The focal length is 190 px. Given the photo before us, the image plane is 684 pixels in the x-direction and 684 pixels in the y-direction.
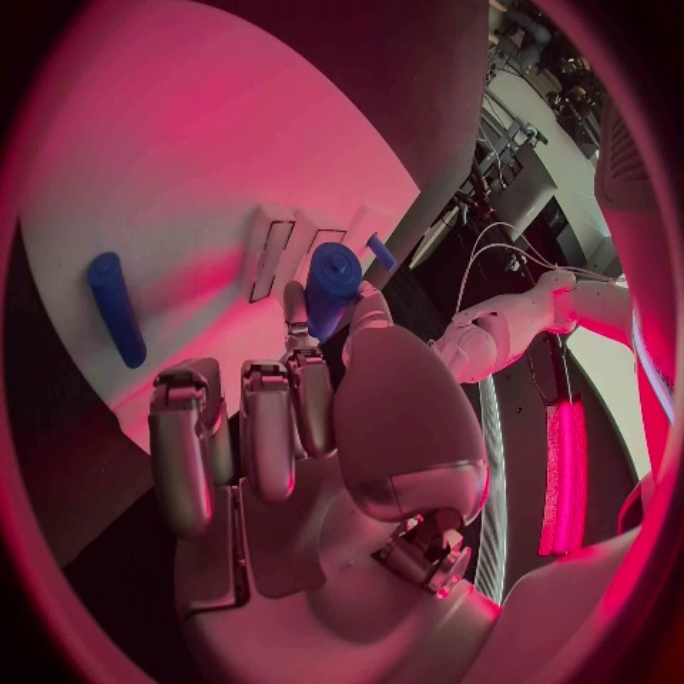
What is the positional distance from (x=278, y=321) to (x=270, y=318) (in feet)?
0.065

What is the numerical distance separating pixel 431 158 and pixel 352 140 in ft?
0.611

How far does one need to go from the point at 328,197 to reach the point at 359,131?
45mm

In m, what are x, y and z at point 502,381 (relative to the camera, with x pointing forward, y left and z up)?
(2.270, -2.535, -0.482)

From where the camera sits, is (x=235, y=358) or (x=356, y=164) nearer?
(x=356, y=164)

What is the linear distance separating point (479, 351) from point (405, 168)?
0.839ft

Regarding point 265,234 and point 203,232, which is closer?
point 203,232

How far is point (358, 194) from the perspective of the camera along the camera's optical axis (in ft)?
0.502

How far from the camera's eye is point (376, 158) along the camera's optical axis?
0.133m

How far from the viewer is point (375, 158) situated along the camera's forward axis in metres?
0.132

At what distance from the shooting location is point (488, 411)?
2.194 meters

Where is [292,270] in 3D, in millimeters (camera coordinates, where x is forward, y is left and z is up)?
(132, 31, 41)

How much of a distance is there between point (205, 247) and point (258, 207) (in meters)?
0.034

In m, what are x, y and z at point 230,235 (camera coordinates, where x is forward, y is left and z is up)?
(0.090, 0.059, 0.047)

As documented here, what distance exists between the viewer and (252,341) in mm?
196

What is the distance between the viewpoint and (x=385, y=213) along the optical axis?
0.222 meters

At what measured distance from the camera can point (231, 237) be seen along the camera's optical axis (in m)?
0.092

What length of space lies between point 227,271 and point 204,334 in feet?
0.155

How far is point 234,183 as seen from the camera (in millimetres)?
71

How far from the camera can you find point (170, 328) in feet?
0.302

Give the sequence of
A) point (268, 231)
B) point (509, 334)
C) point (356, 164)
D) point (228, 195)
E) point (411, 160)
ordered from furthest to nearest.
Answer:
1. point (509, 334)
2. point (411, 160)
3. point (356, 164)
4. point (268, 231)
5. point (228, 195)

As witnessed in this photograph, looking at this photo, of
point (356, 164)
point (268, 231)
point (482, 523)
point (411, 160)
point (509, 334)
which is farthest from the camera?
point (482, 523)
